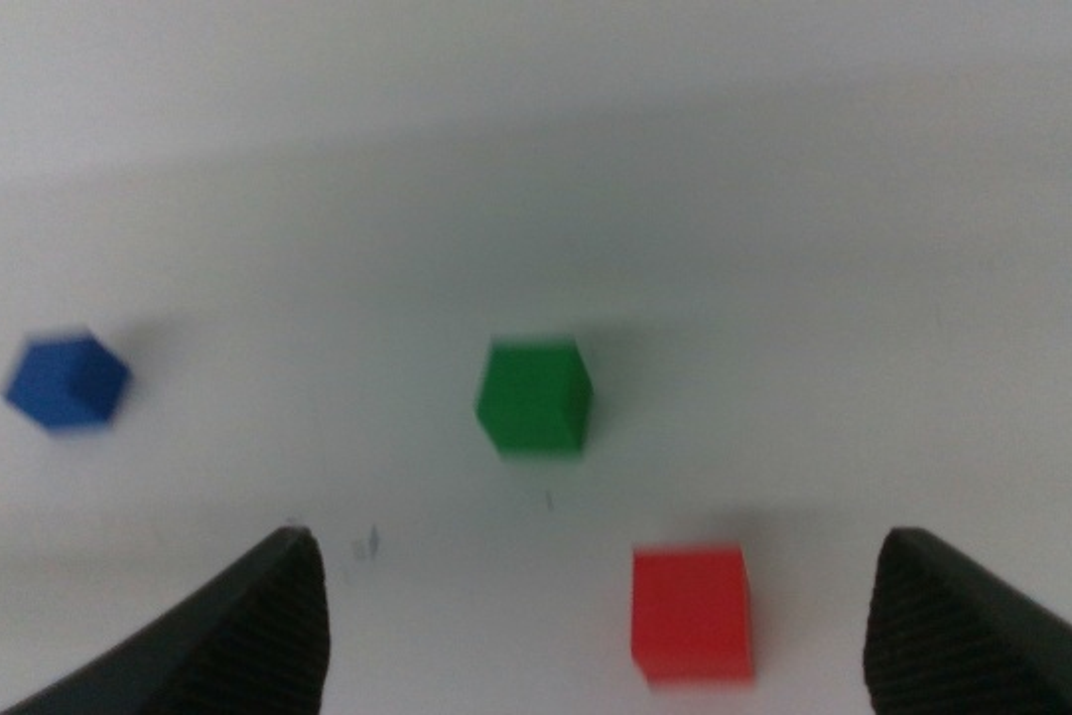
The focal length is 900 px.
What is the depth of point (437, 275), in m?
0.615
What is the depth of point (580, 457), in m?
0.512
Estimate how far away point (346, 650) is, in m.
0.483
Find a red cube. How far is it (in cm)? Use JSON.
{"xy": [693, 614], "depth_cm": 39.6}
